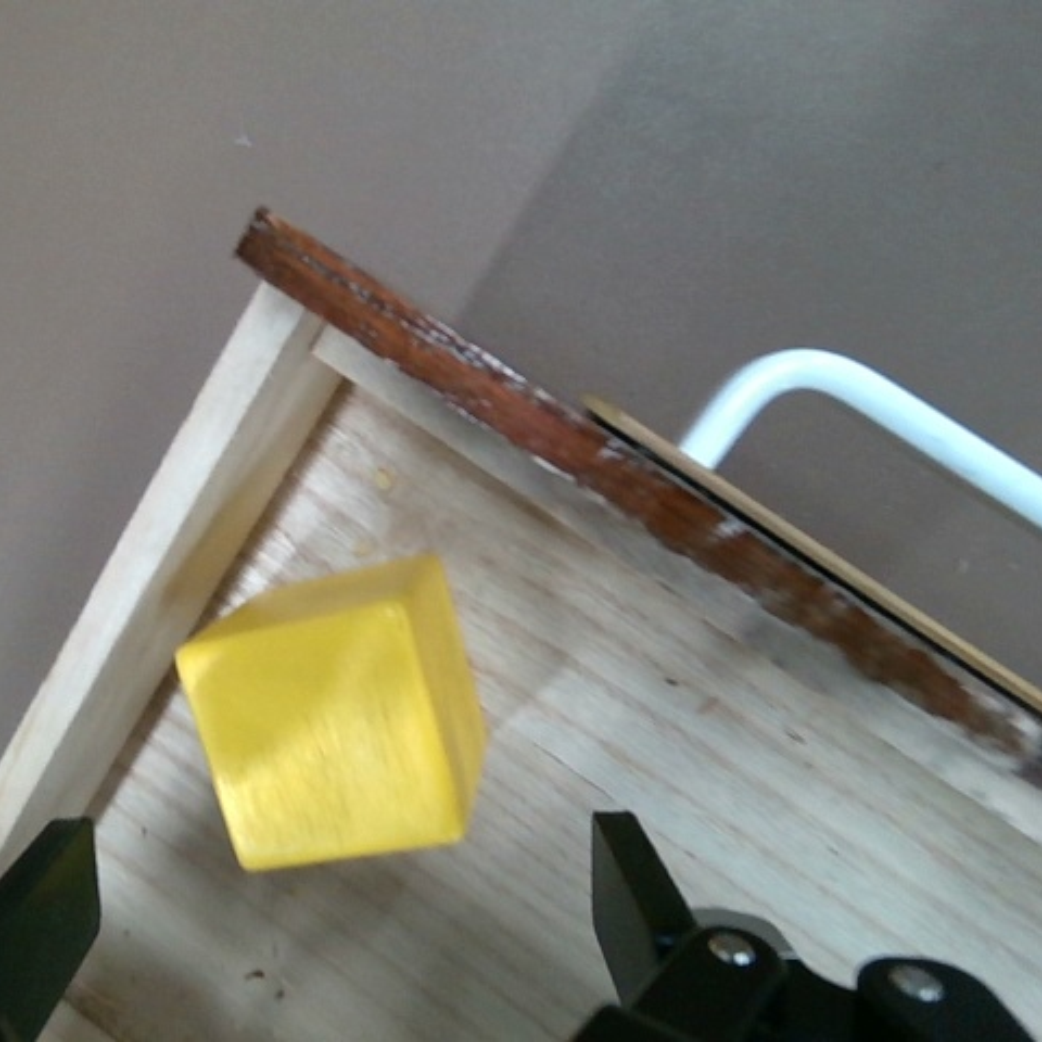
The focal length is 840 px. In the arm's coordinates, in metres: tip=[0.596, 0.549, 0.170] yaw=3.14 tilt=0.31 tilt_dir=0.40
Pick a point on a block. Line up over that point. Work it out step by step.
Block: at (337, 715)
Spot straight below the gripper: (347, 826)
Gap right in the picture ~ -0.001 m
Gap up in the picture ~ 0.024 m
Picture right, in the arm's axes = (cos(yaw), sin(yaw)) = (cos(3.14), sin(3.14)) = (-1.000, 0.002)
Picture up, in the arm's axes = (-sin(yaw), cos(yaw)) = (-0.002, -1.000)
Move = gap right * picture right + gap up * picture up = -0.001 * (-1.000, 0.002) + 0.024 * (-0.002, -1.000) = (0.001, -0.024) m
Target = tip + move = (0.596, 0.549) + (0.001, -0.024) = (0.597, 0.525) m
Length of the move = sqrt(0.001**2 + (-0.024)**2) = 0.024 m
Lined up before moving (within 0.02 m)? 0.024 >= 0.02, so no
